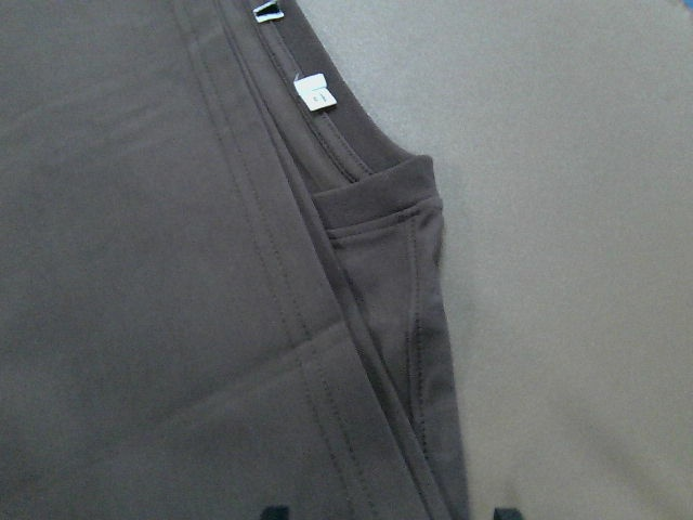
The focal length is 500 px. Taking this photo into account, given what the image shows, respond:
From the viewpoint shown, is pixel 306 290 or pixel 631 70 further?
pixel 631 70

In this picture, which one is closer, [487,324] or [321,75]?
[487,324]

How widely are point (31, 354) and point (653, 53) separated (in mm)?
276

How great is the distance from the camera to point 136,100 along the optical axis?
0.745 feet

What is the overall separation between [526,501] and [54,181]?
22.0 cm

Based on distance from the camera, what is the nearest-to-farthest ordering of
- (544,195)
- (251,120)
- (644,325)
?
(644,325)
(544,195)
(251,120)

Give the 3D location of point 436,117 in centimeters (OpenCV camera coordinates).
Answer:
(3.7, -5.9, 21.0)

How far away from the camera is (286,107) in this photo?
21.6cm

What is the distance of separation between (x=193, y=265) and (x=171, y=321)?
0.073ft

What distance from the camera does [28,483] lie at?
0.554ft

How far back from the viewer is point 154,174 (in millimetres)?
211

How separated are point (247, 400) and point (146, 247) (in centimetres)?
7.4

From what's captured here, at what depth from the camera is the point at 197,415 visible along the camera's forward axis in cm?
17.2

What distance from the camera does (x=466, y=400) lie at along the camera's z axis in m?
0.167

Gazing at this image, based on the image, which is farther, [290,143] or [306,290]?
[290,143]

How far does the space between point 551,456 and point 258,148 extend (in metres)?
0.157

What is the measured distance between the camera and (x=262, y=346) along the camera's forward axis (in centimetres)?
17.8

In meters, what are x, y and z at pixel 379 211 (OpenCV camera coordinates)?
(0.012, -0.018, 0.192)

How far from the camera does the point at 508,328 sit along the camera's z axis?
0.174m

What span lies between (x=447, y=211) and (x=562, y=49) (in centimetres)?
9.3

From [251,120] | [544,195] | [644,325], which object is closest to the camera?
[644,325]

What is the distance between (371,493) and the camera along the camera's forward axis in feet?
0.518

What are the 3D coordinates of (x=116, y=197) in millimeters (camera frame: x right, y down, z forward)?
(-96, -25, 209)
